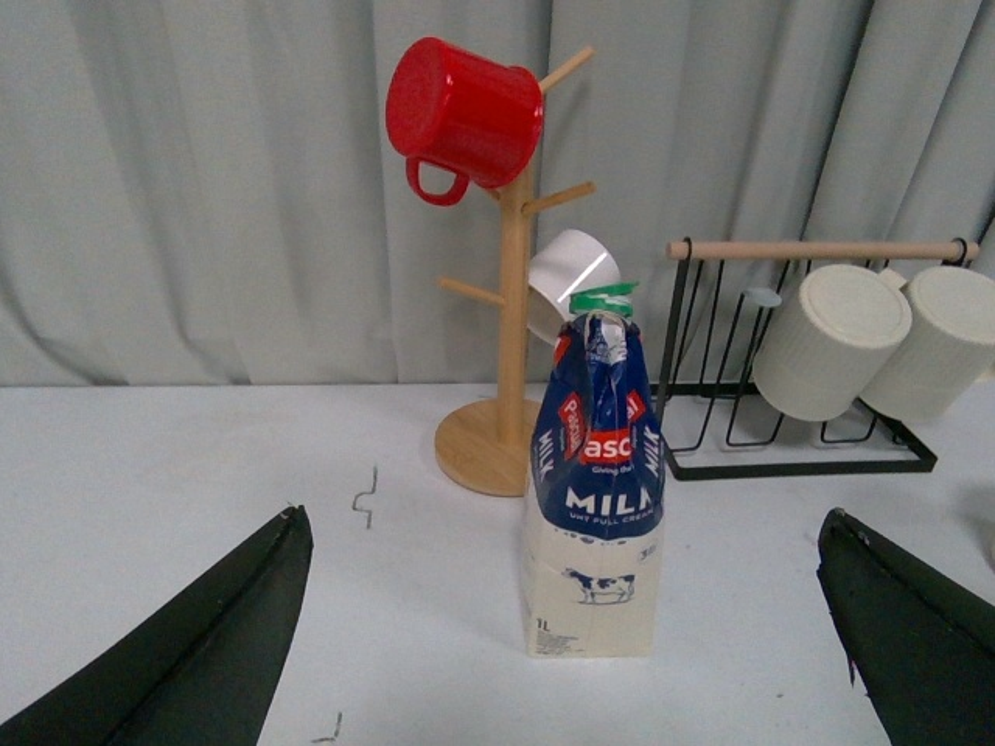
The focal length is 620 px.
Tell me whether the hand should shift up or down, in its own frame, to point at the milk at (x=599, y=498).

down

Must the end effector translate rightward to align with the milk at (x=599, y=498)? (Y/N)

Y

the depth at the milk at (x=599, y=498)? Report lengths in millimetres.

280 millimeters

